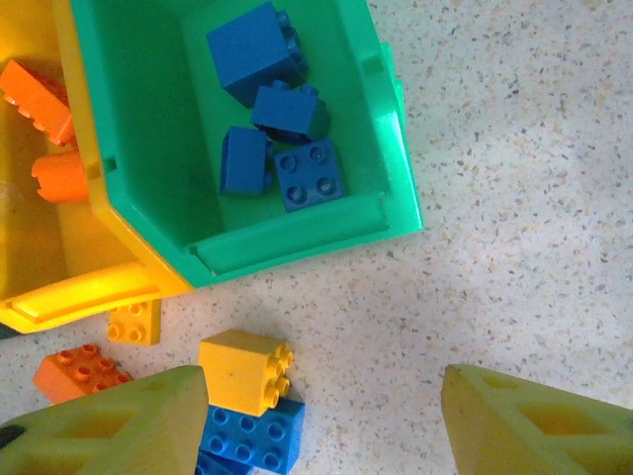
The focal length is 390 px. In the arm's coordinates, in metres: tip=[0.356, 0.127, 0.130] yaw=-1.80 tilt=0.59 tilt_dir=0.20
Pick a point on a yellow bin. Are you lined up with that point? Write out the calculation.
Yellow bin: at (69, 297)
Going straight down, the gripper lands at: (382, 321)
Error right in the picture ≈ -0.165 m
Error up in the picture ≈ 0.014 m
Picture right, in the arm's axes = (cos(yaw), sin(yaw)) = (cos(-1.80), sin(-1.80)) = (-0.227, -0.974)
Picture up, in the arm's axes = (-sin(yaw), cos(yaw)) = (0.974, -0.227)
Move = error right * picture right + error up * picture up = -0.165 * (-0.227, -0.974) + 0.014 * (0.974, -0.227) = (0.051, 0.158) m
Target = tip + move = (0.356, 0.127) + (0.051, 0.158) = (0.407, 0.285) m
Distance to move = sqrt(0.051^2 + 0.158^2) = 0.166 m
Lined up (within 0.02 m)? 0.166 >= 0.02, so no
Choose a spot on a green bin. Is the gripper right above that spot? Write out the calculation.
Green bin: at (129, 119)
Going straight down, the gripper lands at: (382, 321)
Error right in the picture ≈ -0.099 m
Error up in the picture ≈ 0.094 m
Picture right, in the arm's axes = (cos(yaw), sin(yaw)) = (cos(-1.80), sin(-1.80)) = (-0.227, -0.974)
Picture up, in the arm's axes = (-sin(yaw), cos(yaw)) = (0.974, -0.227)
Move = error right * picture right + error up * picture up = -0.099 * (-0.227, -0.974) + 0.094 * (0.974, -0.227) = (0.114, 0.075) m
Target = tip + move = (0.356, 0.127) + (0.114, 0.075) = (0.470, 0.202) m
Distance to move = sqrt(0.114^2 + 0.075^2) = 0.136 m
Lined up (within 0.02 m)? 0.136 >= 0.02, so no
